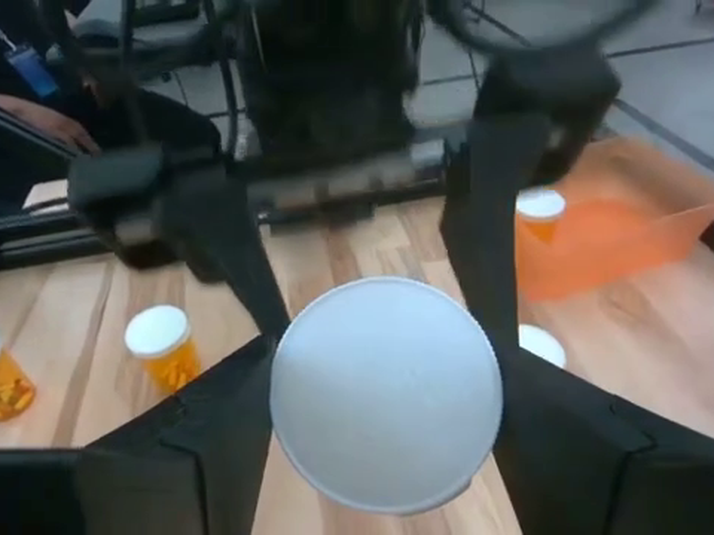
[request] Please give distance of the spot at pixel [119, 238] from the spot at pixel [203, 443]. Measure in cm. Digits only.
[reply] 12.8
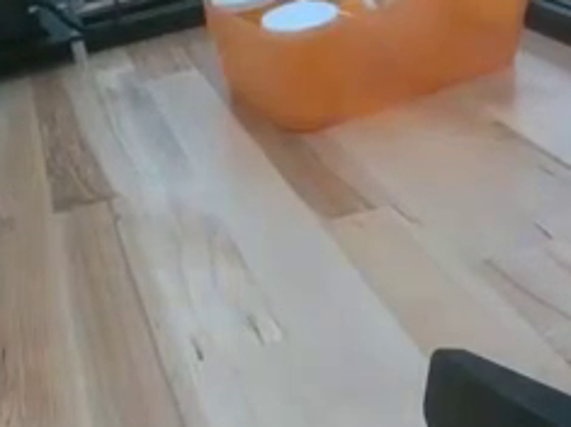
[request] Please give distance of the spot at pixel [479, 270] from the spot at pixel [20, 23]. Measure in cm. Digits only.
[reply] 48.8
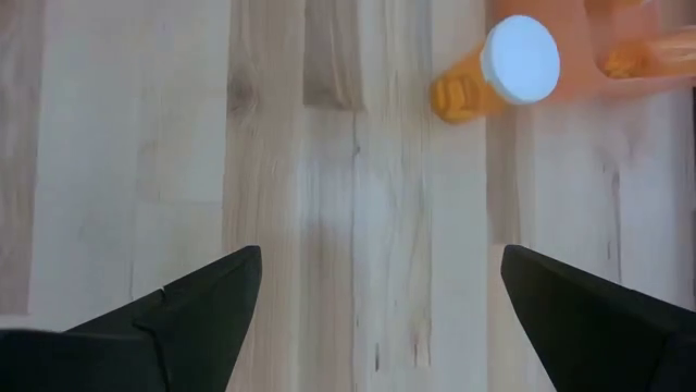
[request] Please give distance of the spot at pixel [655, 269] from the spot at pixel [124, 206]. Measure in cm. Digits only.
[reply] 40.2
